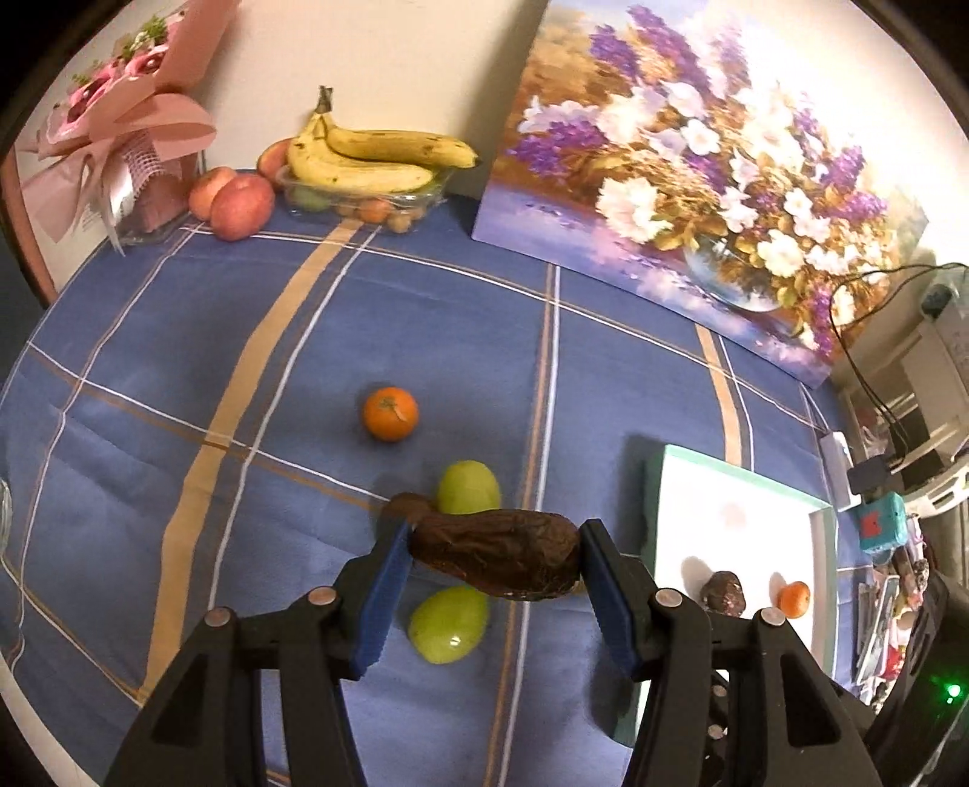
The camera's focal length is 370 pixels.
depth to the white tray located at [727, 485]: 296 mm
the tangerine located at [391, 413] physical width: 39 mm
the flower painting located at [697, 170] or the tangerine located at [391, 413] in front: the tangerine
